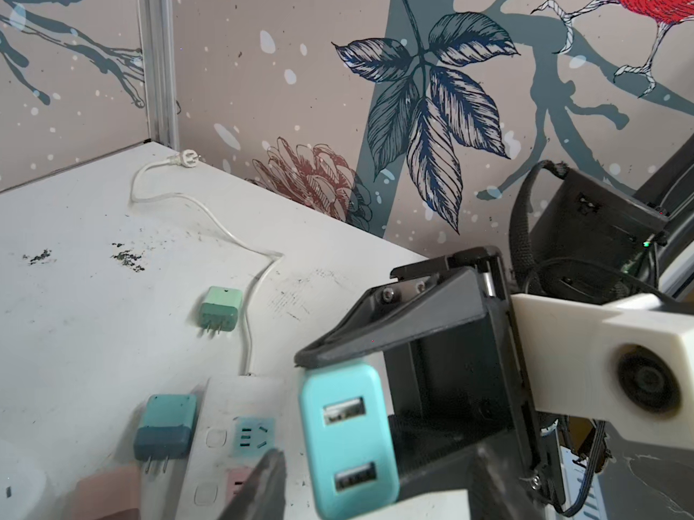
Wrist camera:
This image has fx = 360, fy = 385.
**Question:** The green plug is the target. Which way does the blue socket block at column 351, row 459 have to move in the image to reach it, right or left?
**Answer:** Left

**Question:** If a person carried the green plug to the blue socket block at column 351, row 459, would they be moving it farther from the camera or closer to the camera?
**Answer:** Closer

